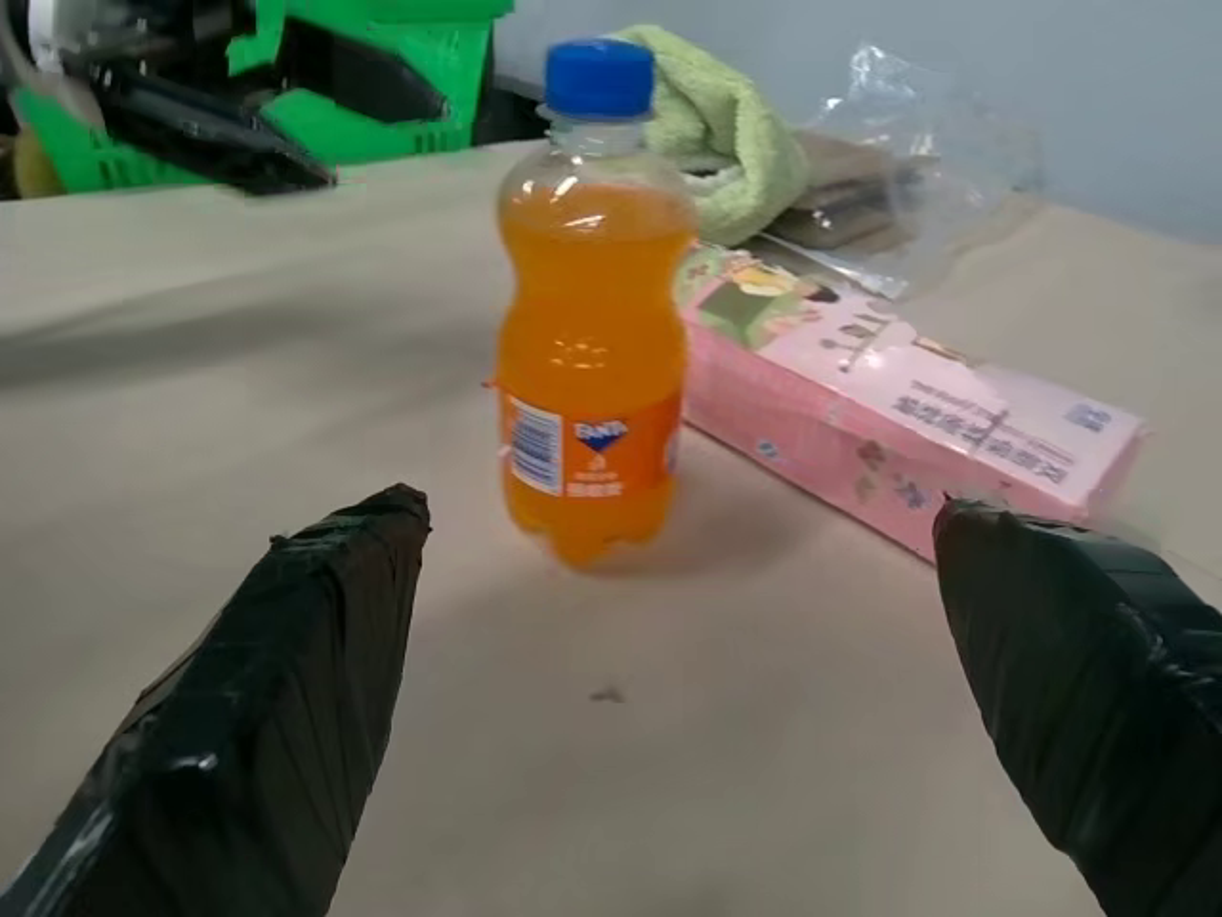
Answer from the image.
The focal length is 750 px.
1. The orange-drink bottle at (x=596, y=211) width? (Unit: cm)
Around 4.9 cm.
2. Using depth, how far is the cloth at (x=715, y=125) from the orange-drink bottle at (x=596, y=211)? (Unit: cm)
Around 31.0 cm.
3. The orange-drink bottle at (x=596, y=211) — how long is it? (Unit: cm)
Around 15.8 cm.
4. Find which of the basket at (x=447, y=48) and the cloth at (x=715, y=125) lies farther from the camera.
The basket.
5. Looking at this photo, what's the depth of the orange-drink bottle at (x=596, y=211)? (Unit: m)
Around 0.207 m.
